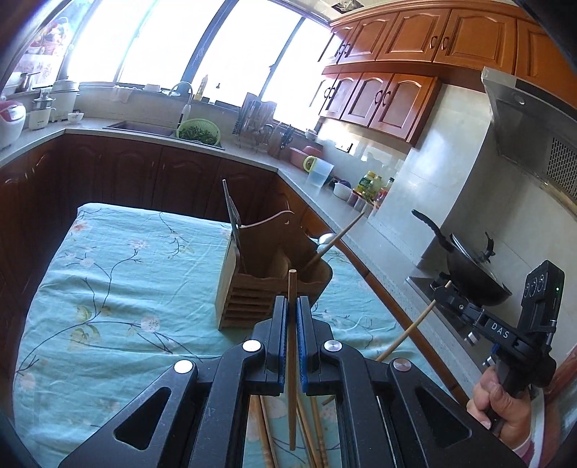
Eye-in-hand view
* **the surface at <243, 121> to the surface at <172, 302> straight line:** 1.6 m
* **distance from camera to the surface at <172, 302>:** 0.3 m
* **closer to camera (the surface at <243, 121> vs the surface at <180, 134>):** The surface at <180, 134>
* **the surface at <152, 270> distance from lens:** 0.4 m
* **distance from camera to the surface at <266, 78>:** 1.5 m
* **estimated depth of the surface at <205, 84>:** 1.3 m
